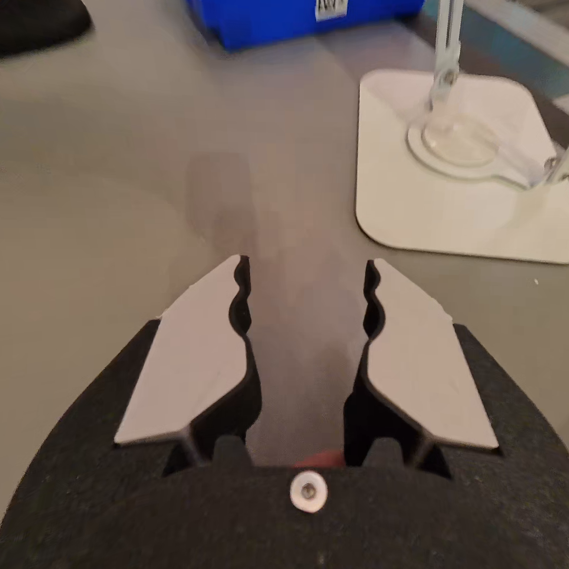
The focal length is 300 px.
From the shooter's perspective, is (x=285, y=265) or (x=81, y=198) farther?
(x=81, y=198)

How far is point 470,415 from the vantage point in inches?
2.44

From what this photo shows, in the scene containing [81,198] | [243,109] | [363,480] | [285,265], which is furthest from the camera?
[243,109]

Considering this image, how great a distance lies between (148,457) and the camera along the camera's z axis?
0.059 m

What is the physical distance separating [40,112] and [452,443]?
40.0 cm

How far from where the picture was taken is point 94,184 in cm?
24.8

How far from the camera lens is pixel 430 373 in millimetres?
72

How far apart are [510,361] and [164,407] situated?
18.4 centimetres

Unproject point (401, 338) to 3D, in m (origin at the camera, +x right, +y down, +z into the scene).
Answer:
(0.034, 0.016, 0.082)

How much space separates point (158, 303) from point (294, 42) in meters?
0.345

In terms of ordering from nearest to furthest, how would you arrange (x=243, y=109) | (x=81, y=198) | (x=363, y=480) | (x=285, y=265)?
(x=363, y=480)
(x=285, y=265)
(x=81, y=198)
(x=243, y=109)

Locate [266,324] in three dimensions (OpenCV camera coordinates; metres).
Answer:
(-0.009, 0.025, 0.182)

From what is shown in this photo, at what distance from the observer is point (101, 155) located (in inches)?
10.37

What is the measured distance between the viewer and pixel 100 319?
0.190 m

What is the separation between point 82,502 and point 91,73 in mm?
408

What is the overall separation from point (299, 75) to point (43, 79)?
10.23 inches

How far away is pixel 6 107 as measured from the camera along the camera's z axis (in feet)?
0.992

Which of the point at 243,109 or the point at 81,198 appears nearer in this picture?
the point at 81,198

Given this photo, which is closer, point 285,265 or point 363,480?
point 363,480

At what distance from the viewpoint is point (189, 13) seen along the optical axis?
1.288 ft

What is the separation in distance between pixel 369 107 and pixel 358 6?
0.171m

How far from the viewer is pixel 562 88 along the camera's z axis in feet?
0.954

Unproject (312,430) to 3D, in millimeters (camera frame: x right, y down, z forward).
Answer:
(16, 75, 152)
